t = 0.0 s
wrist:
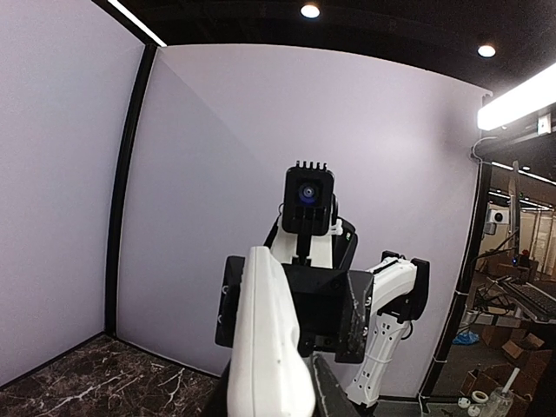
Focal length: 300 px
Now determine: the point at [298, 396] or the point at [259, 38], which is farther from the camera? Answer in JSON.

{"value": "point at [259, 38]"}

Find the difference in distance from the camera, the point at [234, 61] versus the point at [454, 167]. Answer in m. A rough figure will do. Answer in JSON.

{"value_m": 0.11}

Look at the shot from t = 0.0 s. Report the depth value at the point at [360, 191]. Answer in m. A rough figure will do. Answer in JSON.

{"value_m": 0.72}

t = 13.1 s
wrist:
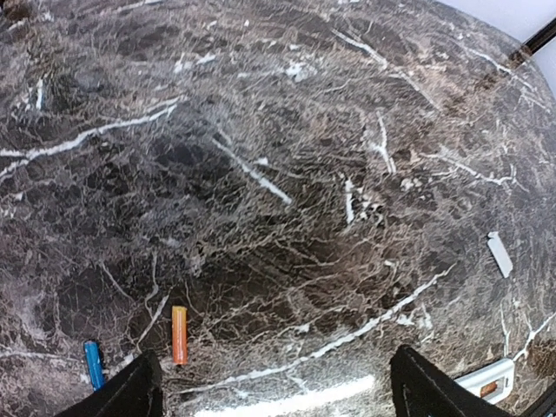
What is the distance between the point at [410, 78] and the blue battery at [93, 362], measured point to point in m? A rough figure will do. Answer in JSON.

{"value_m": 0.43}

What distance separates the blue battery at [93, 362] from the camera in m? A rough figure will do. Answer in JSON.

{"value_m": 0.17}

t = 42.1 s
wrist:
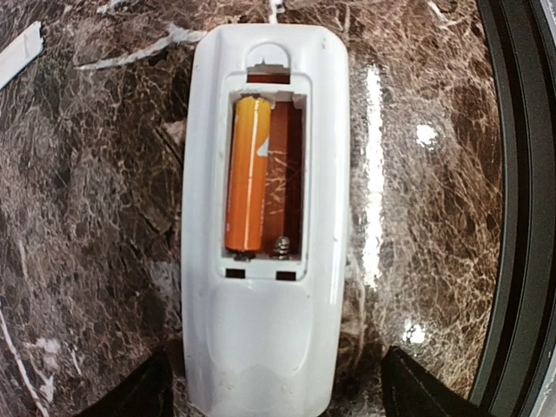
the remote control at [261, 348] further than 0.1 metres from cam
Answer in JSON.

{"value": false}

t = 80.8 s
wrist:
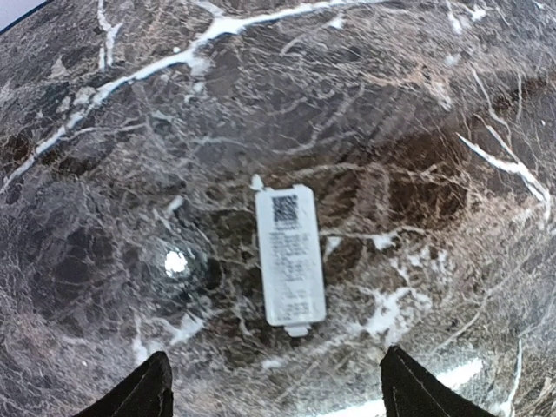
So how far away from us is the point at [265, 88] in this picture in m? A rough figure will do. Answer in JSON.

{"value_m": 0.13}

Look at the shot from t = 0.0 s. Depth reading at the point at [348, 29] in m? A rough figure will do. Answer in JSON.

{"value_m": 2.41}

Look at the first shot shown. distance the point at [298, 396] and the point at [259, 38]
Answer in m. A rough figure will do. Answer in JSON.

{"value_m": 3.31}

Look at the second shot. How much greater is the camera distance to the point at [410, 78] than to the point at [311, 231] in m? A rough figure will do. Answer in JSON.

{"value_m": 0.08}

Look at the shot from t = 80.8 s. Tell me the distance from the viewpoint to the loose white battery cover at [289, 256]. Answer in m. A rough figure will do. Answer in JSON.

{"value_m": 0.12}

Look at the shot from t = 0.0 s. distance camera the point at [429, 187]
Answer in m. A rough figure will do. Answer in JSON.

{"value_m": 0.68}

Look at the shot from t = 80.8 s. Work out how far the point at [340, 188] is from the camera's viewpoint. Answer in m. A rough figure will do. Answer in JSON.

{"value_m": 0.13}

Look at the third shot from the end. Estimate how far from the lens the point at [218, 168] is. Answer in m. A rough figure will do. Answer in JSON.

{"value_m": 0.24}

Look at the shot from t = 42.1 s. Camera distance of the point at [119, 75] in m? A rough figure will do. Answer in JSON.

{"value_m": 0.10}

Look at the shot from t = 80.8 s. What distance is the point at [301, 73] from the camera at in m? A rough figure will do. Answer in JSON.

{"value_m": 0.13}

